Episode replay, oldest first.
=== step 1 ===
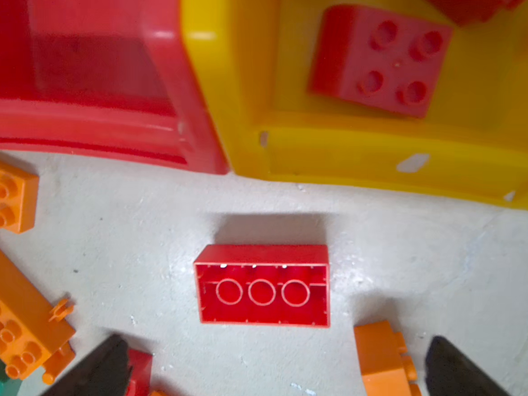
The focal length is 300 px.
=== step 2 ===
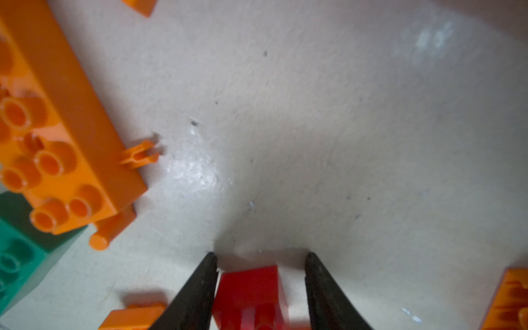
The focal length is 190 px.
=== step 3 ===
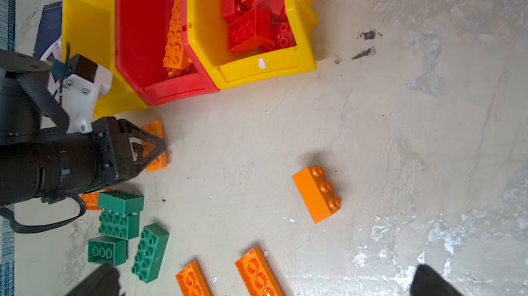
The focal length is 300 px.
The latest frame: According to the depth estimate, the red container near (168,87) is 14.9 inches from the camera.
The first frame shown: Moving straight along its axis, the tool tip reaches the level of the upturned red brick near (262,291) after 1.9 inches.
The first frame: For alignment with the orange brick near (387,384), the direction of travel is right.
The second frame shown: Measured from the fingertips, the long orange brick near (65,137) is 3.8 inches away.
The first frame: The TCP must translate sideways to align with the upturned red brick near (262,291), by 0.2 inches to the left.
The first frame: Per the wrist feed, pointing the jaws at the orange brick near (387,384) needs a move down.
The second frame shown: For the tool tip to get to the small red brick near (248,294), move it 0.2 inches to the left, 0.1 inches down and 0.4 inches back.
